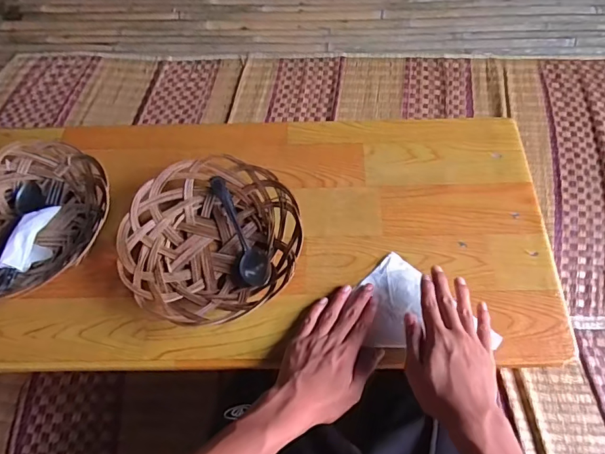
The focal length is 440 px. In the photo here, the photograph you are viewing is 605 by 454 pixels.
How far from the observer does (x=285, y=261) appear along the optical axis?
570 millimetres

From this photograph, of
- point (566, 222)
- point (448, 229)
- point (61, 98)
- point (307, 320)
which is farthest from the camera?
point (61, 98)

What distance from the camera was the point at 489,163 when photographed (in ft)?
2.15

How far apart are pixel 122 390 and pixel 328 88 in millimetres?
864

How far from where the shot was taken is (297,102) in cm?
115.6

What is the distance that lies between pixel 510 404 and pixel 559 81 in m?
0.83

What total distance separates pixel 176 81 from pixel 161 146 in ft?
1.85

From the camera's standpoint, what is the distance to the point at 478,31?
1246mm

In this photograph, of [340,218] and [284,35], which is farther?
[284,35]

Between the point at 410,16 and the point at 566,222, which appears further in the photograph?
the point at 410,16

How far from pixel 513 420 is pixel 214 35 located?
1.24m

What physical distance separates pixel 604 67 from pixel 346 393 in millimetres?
1151

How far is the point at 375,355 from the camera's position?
520 mm

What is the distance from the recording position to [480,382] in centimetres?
43.9

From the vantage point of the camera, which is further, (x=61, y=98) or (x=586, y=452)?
(x=61, y=98)

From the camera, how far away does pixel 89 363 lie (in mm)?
571

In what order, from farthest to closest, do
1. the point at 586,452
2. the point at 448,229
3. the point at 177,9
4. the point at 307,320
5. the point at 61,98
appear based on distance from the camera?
the point at 177,9 → the point at 61,98 → the point at 586,452 → the point at 448,229 → the point at 307,320

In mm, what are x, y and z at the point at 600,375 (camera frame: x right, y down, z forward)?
(537, 268, 770)

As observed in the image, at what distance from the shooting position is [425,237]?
0.60 metres

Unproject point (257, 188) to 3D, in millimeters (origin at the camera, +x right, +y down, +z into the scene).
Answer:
(-64, -55, 629)

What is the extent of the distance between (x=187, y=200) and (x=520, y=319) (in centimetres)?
47.7

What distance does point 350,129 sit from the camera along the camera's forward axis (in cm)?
71.8

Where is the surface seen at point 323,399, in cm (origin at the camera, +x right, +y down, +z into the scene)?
(2.3, 18.7, 47.2)
